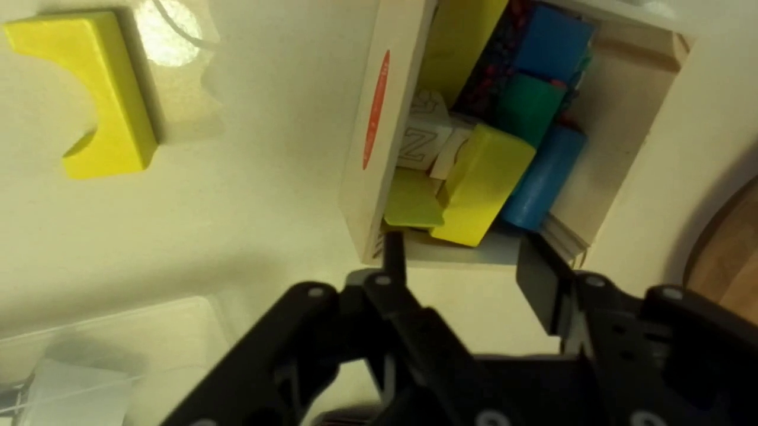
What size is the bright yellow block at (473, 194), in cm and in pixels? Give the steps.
Physical size ~ 5.9 cm
Endpoints: (447, 240), (509, 134)
Size in the image = sqrt((509 - 447)**2 + (240 - 134)**2) = 123 px
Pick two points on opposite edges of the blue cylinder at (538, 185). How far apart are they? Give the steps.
Physical size ~ 5.9 cm
Endpoints: (516, 226), (571, 129)
Size in the image = sqrt((571 - 516)**2 + (226 - 129)**2) = 112 px
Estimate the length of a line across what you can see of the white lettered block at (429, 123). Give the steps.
Physical size ~ 3.7 cm
Endpoints: (418, 169), (437, 93)
Size in the image = sqrt((437 - 418)**2 + (169 - 93)**2) = 78 px
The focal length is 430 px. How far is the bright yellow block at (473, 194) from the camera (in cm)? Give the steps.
Depth = focal length * physical size / size in the image = 430 * 5.9 / 123 = 20.6 cm
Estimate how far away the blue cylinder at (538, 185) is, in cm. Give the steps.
Depth = focal length * physical size / size in the image = 430 * 5.9 / 112 = 22.7 cm
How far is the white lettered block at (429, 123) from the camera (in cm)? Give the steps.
Depth = focal length * physical size / size in the image = 430 * 3.7 / 78 = 20.4 cm
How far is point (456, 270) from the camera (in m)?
0.302
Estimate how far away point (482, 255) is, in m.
0.227
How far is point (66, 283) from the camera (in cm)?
23.3
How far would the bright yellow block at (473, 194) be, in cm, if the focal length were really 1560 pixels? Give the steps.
Depth = focal length * physical size / size in the image = 1560 * 5.9 / 123 = 74.8 cm
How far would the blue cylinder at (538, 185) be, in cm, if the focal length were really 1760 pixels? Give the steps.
Depth = focal length * physical size / size in the image = 1760 * 5.9 / 112 = 92.7 cm
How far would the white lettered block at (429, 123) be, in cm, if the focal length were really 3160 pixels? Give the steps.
Depth = focal length * physical size / size in the image = 3160 * 3.7 / 78 = 149.9 cm
